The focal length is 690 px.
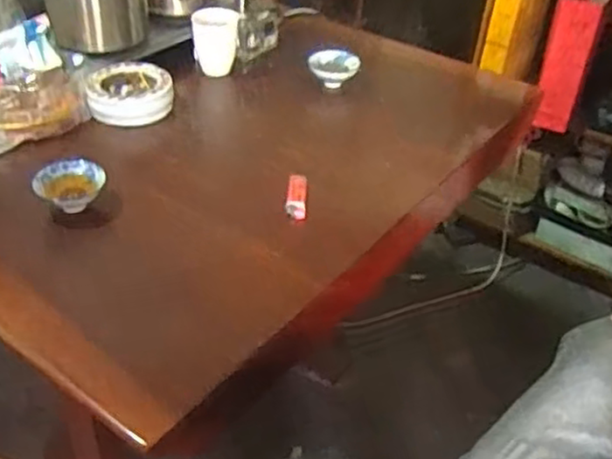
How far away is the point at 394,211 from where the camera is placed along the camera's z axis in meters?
0.845

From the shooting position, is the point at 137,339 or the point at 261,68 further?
the point at 261,68

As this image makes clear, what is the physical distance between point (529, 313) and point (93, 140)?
1233mm

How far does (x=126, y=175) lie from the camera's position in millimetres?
921

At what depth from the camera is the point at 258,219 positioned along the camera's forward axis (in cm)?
81.7

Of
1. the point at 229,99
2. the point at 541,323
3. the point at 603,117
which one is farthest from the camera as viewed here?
the point at 541,323

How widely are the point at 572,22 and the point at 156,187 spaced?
1023 millimetres

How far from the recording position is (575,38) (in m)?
1.478

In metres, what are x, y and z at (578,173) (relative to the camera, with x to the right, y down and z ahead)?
(0.697, -0.143, 1.779)

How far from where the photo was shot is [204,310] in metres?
0.710

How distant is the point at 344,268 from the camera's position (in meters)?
0.758

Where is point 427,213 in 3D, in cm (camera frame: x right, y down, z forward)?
(15.8, -2.0, 89.9)

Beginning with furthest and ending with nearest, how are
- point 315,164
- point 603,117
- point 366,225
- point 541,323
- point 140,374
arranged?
point 541,323, point 603,117, point 315,164, point 366,225, point 140,374

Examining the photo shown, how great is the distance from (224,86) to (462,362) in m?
0.896

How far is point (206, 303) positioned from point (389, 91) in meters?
0.573

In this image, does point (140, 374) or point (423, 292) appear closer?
point (140, 374)

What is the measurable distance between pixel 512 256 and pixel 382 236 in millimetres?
1195

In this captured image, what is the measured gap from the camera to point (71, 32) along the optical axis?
1.059 metres

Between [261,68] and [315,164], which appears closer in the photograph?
[315,164]

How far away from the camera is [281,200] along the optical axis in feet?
2.771

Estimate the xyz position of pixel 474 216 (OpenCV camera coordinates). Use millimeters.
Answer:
(462, -36, 1902)

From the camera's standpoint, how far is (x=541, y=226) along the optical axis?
184.6 cm

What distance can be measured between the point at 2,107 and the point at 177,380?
20.50 inches
